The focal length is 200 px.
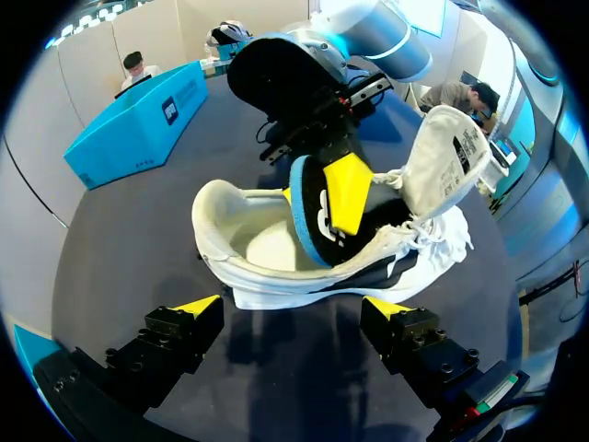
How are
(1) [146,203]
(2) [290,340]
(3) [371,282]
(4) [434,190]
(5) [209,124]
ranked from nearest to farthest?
(4) [434,190], (3) [371,282], (2) [290,340], (1) [146,203], (5) [209,124]

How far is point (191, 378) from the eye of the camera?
13.5 cm

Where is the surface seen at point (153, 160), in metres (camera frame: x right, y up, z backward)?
(-0.270, 0.126, -0.290)

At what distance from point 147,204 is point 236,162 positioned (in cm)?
16.8

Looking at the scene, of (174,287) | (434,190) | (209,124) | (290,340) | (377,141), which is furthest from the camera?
(209,124)

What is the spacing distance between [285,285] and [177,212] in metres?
0.21

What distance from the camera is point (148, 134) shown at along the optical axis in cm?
24.5

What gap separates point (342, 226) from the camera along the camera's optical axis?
0.326 ft

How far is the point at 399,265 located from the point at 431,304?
10.3 cm

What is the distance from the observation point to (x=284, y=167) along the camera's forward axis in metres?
0.28

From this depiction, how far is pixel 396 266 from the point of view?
136 millimetres

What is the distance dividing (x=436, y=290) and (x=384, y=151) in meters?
0.25

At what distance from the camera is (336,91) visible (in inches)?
4.72

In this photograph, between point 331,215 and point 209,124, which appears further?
point 209,124

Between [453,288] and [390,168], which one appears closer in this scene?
[453,288]

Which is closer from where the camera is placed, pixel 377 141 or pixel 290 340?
pixel 290 340

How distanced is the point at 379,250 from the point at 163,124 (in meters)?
0.41

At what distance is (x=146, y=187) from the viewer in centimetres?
27.7

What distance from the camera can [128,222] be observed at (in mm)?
238

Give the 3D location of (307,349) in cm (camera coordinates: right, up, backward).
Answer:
(1.4, -11.8, -15.9)

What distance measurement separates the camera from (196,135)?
1.148 feet

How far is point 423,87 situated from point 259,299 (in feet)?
6.96

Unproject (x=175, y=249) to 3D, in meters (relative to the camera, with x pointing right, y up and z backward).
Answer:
(-0.150, -0.030, -0.215)
